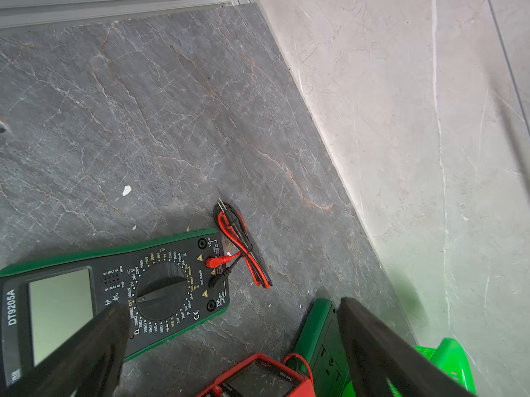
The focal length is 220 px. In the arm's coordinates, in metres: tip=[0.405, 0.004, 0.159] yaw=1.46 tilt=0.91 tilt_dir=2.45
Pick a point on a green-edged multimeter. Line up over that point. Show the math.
Green-edged multimeter: at (48, 293)
Spot straight below the gripper: (152, 283)
Error right in the image ~ -0.069 m
Error up in the image ~ -0.002 m
Image right, in the arm's axes = (cos(yaw), sin(yaw)) = (cos(1.46), sin(1.46)) = (0.111, 0.994)
Image up, in the arm's axes = (-sin(yaw), cos(yaw)) = (-0.994, 0.111)
Move = error right * image right + error up * image up = -0.069 * (0.111, 0.994) + (-0.002) * (-0.994, 0.111) = (-0.006, -0.069) m
Goal = tip + move = (0.405, 0.004) + (-0.006, -0.069) = (0.399, -0.065) m
Length of the move = sqrt((-0.006)**2 + (-0.069)**2) = 0.069 m
Already lined up (within 0.02 m)? 0.069 >= 0.02, so no
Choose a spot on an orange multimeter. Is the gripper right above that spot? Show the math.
Orange multimeter: at (259, 378)
Spot straight below the gripper: (152, 283)
Error right in the image ~ 0.109 m
Error up in the image ~ -0.090 m
Image right, in the arm's axes = (cos(yaw), sin(yaw)) = (cos(1.46), sin(1.46)) = (0.111, 0.994)
Image up, in the arm's axes = (-sin(yaw), cos(yaw)) = (-0.994, 0.111)
Move = error right * image right + error up * image up = 0.109 * (0.111, 0.994) + (-0.090) * (-0.994, 0.111) = (0.102, 0.098) m
Goal = tip + move = (0.405, 0.004) + (0.102, 0.098) = (0.507, 0.102) m
Length of the move = sqrt(0.102**2 + 0.098**2) = 0.141 m
Lined up (within 0.02 m)? 0.141 >= 0.02, so no
